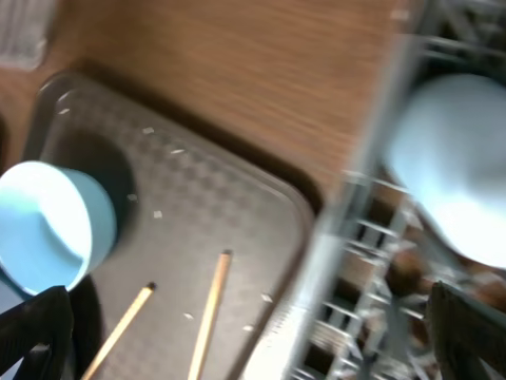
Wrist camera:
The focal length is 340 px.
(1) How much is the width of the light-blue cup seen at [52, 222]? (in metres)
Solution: roughly 0.115 metres
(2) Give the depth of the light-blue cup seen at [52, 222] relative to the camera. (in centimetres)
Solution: It's roughly 35.4 centimetres from the lens.
